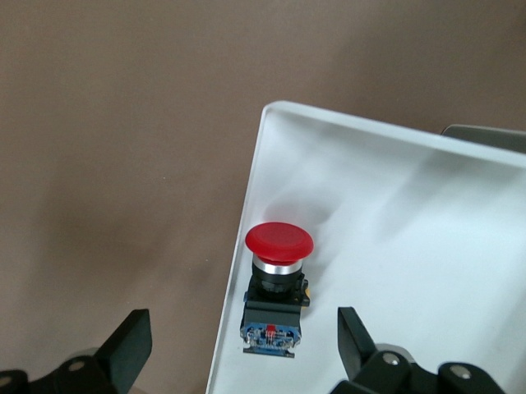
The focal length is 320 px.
remaining fingertip advance to the red-capped button?
Answer:
0.8 in
What would it take, sideways and vertically, for the arm to point at the red-capped button?
Answer:
right 0.8 in, then up 1.3 in
